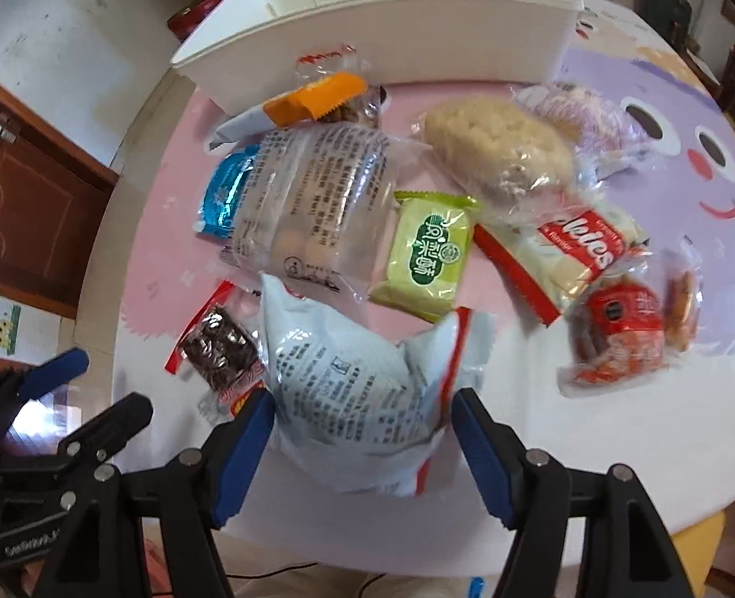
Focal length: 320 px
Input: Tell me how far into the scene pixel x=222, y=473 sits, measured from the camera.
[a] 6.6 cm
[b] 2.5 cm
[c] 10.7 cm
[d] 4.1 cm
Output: a
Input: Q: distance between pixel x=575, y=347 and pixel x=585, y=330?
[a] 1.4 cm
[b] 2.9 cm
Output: a
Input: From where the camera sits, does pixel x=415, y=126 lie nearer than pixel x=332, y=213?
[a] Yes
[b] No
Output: b
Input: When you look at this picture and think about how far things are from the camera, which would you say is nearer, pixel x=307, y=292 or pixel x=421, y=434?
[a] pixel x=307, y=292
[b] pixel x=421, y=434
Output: b
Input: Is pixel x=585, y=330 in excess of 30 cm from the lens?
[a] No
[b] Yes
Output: a
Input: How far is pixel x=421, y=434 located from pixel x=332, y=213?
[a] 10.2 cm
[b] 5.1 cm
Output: a
